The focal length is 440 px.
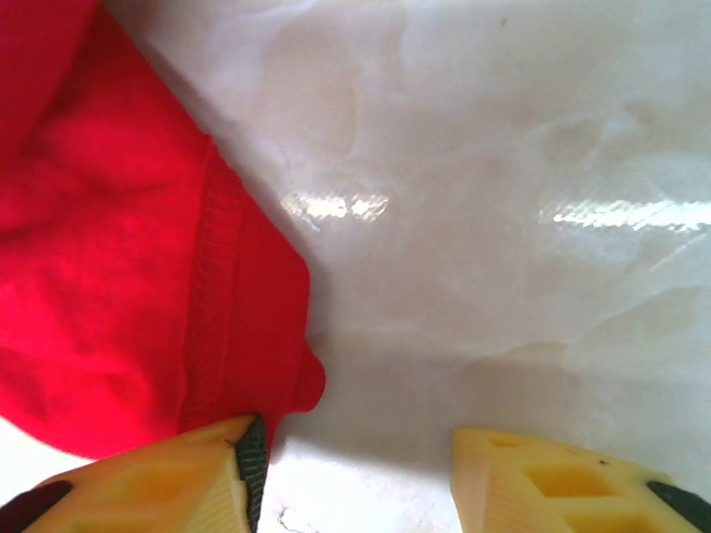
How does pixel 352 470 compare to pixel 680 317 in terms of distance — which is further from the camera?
pixel 352 470

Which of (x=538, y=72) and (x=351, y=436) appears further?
(x=351, y=436)

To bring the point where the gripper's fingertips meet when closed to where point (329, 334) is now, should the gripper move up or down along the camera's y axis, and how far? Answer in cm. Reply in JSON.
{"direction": "up", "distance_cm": 2.2}

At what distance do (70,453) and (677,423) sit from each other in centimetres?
12.5

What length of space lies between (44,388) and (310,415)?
0.194 feet

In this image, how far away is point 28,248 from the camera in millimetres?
88

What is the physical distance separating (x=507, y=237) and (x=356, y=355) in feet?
0.123

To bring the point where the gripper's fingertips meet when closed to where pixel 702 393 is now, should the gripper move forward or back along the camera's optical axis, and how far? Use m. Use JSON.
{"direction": "back", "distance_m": 0.017}

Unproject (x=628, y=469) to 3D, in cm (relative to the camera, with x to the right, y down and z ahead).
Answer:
(4.2, 3.1, 6.7)

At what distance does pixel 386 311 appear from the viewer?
0.283 feet

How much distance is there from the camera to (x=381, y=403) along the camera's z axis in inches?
3.55

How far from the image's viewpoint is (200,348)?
8.8cm

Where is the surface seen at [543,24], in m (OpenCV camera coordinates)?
(0.031, -0.040, 0.071)

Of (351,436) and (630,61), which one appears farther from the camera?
(351,436)

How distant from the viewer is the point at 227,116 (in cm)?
8.5

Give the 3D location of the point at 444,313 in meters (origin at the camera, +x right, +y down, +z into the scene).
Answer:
(0.017, 0.008, 0.084)

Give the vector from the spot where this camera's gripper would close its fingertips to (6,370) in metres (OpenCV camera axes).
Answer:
(-0.078, -0.013, 0.003)

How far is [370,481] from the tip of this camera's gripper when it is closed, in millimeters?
11

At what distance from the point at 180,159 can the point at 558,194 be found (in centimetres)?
7.0

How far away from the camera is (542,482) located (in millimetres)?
72

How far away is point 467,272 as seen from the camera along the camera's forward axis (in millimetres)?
81

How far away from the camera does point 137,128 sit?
83mm

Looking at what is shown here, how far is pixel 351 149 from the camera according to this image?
0.267ft

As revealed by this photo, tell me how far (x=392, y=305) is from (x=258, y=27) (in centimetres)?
5.8
